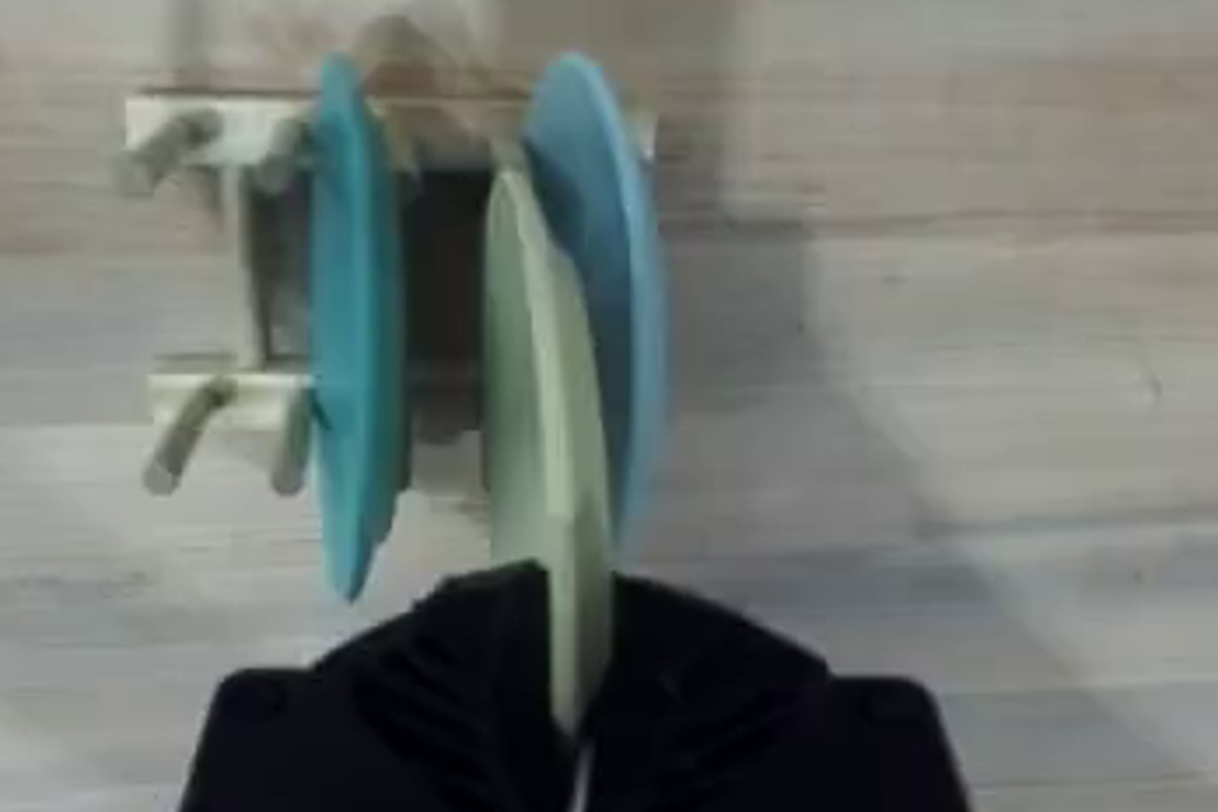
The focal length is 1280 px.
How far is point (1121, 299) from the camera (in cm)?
35.6
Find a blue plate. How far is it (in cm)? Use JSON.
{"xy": [355, 194], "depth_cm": 23.3}
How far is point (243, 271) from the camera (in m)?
0.320
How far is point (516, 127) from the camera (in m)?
0.319
